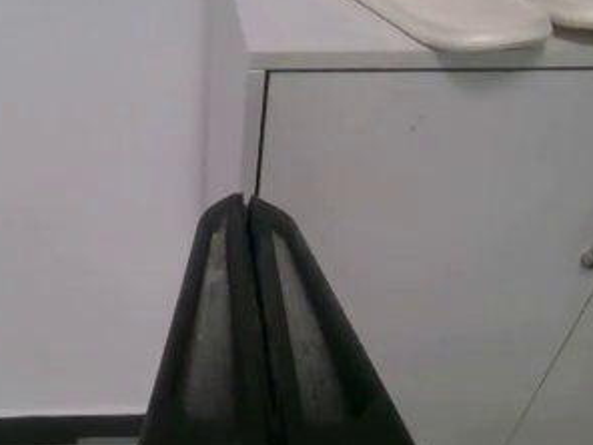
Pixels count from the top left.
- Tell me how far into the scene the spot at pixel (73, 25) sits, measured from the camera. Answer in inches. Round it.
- 20 inches
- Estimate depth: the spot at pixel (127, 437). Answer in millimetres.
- 827 millimetres
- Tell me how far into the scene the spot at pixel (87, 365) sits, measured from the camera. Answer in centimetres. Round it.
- 75 centimetres
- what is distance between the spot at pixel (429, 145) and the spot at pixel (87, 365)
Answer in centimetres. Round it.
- 56 centimetres
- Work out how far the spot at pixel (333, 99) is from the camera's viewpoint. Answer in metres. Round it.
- 0.30 metres
